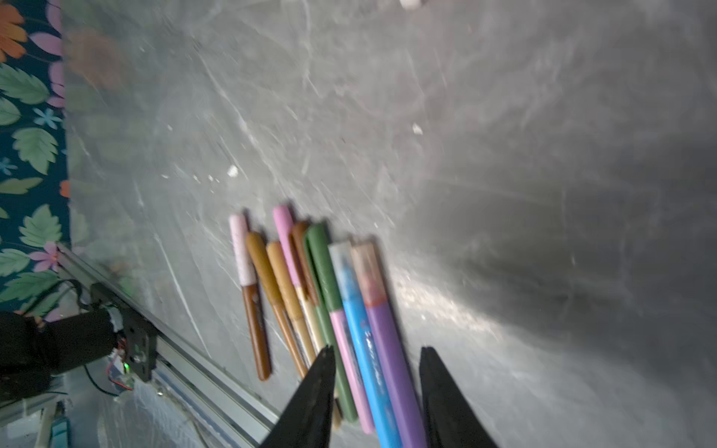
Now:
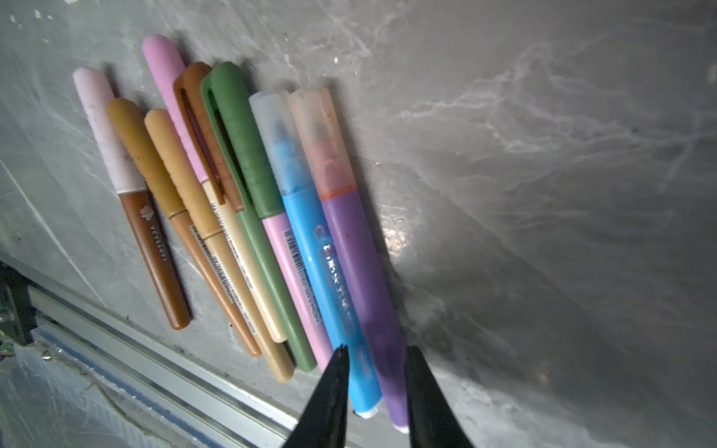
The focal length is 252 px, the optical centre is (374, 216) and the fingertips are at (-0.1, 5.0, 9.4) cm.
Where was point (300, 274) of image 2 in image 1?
[350, 350]
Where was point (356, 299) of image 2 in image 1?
[385, 372]
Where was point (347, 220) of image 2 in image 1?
[381, 320]
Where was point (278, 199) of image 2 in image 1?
[340, 302]
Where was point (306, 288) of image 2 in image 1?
[354, 360]
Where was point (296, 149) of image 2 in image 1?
[352, 275]
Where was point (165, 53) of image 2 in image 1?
[284, 216]
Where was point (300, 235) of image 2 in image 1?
[352, 326]
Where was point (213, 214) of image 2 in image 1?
[299, 306]
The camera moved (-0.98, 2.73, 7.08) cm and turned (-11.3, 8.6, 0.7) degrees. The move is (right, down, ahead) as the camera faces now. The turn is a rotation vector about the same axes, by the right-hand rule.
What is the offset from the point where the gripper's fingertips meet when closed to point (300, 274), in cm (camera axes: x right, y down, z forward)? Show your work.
Same point in image 1: (350, 350)
Lens distortion: small, but non-square pixels can throw off triangulation
Depth ~ 11.0 cm
Right of the camera = (x - centre x) * depth / focal length = (300 - 374) * 11.0 / 252 = -3.2 cm
Down from the camera = (y - centre y) * depth / focal length = (274 - 216) * 11.0 / 252 = 2.5 cm
From the fingertips = (right, down, depth) - fingertips = (-3.2, 2.5, 11.0) - (-0.1, 5.0, 9.4) = (-3.1, -2.5, 1.6) cm
If I closed now, would that point be between the fingertips? no
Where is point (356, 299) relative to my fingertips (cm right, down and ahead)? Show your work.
Same point in image 1: (385, 372)
Lens distortion: small, but non-square pixels can throw off triangulation
Depth ~ 9.9 cm
Right of the camera ~ -0.7 cm
Down from the camera ~ 3.1 cm
From the fingertips = (right, down, depth) - fingertips = (-0.7, 3.1, 9.9) - (-0.1, 5.0, 9.4) = (-0.6, -1.9, 0.5) cm
If I closed now, would that point be between the fingertips? maybe
